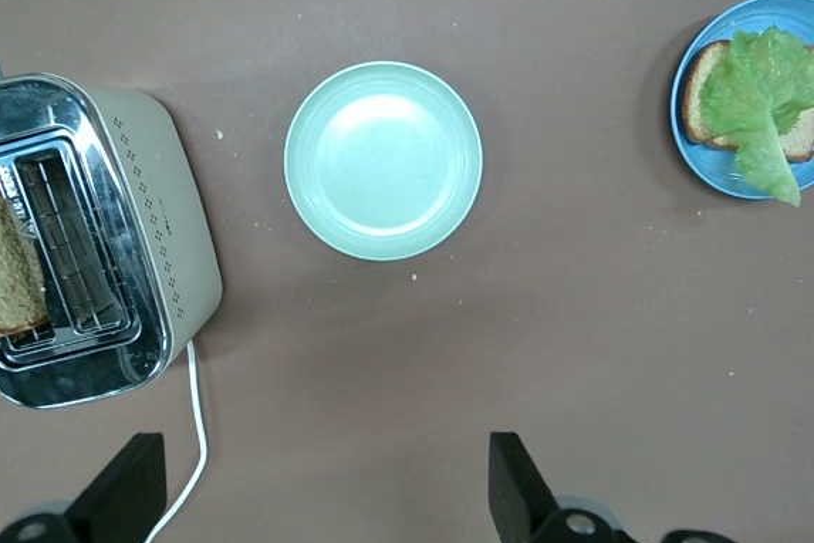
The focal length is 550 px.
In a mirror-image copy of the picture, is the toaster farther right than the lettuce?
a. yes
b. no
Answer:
a
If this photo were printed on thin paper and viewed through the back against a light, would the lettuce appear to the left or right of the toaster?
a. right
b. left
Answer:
b
